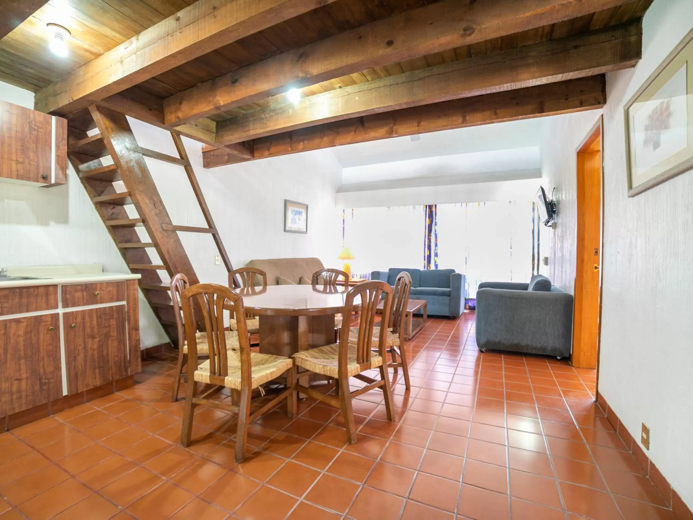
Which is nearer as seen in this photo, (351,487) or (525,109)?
(351,487)

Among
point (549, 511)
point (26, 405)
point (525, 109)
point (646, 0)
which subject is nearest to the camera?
point (549, 511)

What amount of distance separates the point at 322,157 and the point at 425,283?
10.5ft

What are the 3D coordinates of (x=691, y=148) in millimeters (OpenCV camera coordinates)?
(1324, -428, 1252)

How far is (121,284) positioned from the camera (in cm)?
254

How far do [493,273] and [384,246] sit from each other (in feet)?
7.24

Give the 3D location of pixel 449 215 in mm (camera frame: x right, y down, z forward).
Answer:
(2070, -889, 6534)

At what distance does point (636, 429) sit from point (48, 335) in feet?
11.6

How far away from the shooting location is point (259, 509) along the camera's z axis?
1.37 meters

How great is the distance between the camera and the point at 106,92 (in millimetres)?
2229

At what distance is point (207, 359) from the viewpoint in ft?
8.96

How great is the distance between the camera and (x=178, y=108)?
2.65 metres

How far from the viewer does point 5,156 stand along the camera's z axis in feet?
7.11

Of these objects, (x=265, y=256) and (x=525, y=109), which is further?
(x=265, y=256)

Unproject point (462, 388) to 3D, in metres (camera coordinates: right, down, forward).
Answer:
(0.94, 1.04, 2.65)

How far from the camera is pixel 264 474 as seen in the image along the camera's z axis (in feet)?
5.21

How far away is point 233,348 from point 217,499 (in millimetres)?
912

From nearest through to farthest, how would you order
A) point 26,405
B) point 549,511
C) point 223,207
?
point 549,511, point 26,405, point 223,207

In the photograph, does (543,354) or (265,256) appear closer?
(543,354)

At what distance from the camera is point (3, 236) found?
2432mm

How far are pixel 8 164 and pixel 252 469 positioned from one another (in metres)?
2.52

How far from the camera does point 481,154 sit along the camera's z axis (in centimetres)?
628

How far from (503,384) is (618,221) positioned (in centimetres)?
151
